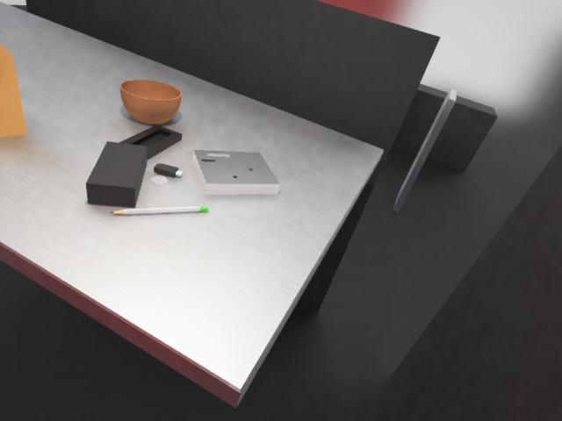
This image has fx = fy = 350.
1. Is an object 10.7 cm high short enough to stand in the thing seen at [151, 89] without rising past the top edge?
no
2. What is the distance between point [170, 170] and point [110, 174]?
around 9.8 cm
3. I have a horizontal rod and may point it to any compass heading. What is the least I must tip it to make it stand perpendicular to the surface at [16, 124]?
around 0°
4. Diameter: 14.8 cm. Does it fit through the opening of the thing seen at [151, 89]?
no
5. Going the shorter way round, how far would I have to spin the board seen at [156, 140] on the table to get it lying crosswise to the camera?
around 72°
